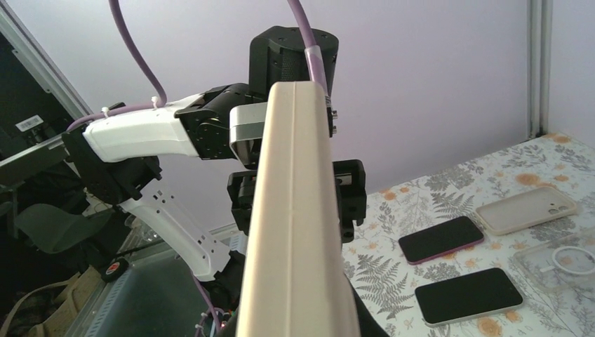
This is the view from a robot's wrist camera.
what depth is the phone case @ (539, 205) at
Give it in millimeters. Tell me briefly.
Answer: That's 567mm.
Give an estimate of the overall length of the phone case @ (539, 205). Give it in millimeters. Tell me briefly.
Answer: Probably 161mm.
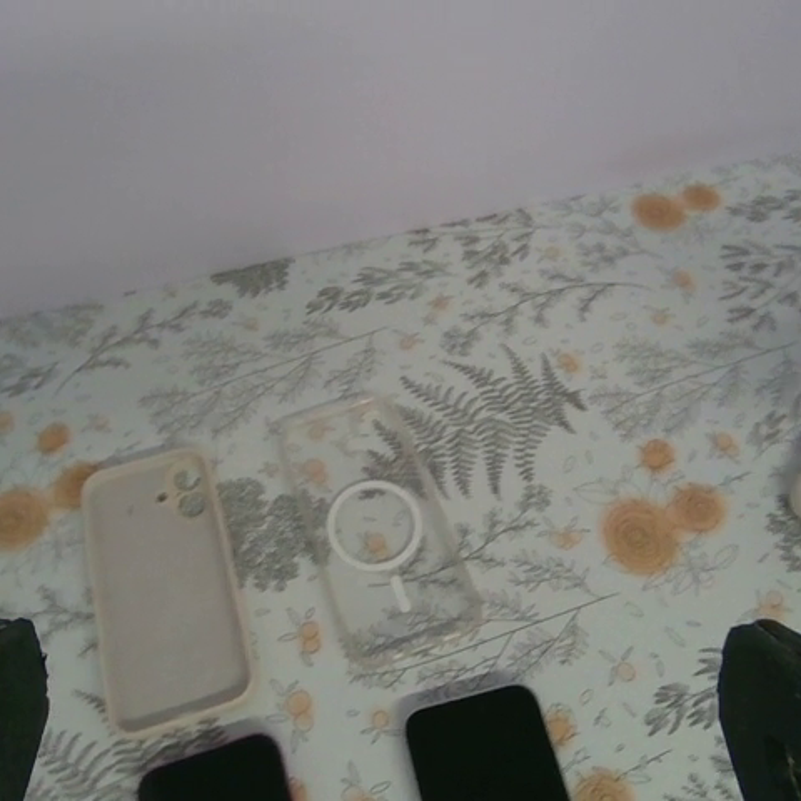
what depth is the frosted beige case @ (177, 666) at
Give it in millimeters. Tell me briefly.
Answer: That's 379mm.
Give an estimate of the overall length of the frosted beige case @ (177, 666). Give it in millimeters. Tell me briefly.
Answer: Probably 151mm.
